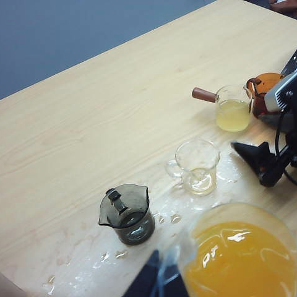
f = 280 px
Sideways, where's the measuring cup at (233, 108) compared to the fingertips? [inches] Roughly 3.1 inches to the right.
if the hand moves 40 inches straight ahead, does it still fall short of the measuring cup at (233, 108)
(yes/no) No
